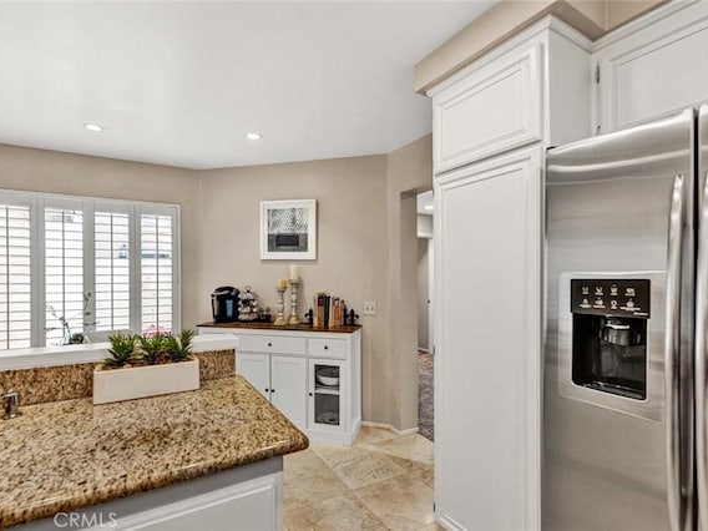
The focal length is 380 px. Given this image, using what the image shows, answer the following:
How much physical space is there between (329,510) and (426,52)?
8.61 ft

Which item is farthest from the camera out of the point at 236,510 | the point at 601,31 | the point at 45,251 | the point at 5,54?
the point at 45,251

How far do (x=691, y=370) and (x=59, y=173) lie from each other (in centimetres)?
446

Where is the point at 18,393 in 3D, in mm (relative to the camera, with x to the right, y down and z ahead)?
(-1235, 469, 1400)

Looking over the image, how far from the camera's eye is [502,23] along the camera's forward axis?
158cm

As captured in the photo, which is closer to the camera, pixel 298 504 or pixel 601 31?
pixel 601 31

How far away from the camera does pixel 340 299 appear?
3.61 m

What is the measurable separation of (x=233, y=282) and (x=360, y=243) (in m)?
1.43

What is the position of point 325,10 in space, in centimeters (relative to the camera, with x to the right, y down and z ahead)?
(-12, -109, 163)

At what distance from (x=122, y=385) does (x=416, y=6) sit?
1.93 m

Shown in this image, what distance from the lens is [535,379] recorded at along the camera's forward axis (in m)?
1.50

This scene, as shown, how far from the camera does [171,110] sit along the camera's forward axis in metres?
2.64

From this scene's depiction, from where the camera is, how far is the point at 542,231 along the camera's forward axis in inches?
58.1

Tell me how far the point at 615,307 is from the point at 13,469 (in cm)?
175

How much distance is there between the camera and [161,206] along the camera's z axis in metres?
3.93

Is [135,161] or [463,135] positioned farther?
[135,161]

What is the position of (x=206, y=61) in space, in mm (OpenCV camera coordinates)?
(-785, -1082, 2026)

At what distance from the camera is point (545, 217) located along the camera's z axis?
1.46 m

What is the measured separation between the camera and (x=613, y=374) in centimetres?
126

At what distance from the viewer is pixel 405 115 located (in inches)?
106

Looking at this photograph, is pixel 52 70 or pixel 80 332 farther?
pixel 80 332

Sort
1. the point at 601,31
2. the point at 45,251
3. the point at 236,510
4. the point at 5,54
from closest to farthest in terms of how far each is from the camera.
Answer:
the point at 236,510 < the point at 601,31 < the point at 5,54 < the point at 45,251

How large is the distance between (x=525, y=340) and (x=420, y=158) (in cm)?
198
